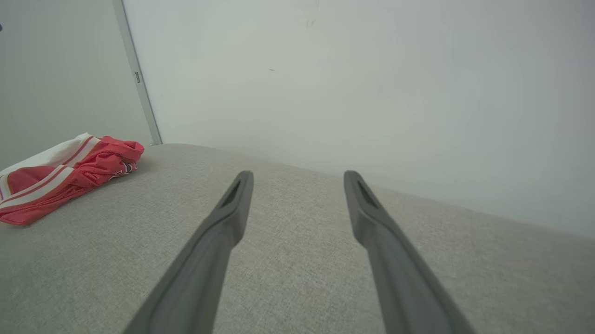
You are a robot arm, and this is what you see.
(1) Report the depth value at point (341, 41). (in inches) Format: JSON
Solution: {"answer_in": 18}
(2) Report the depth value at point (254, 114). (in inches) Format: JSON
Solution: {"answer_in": 25}
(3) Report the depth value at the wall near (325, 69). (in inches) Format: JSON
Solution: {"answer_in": 19}
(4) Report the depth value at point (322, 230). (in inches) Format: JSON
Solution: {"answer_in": 10}
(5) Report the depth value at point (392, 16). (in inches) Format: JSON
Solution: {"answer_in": 15}
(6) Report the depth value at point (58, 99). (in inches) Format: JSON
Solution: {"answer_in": 26}
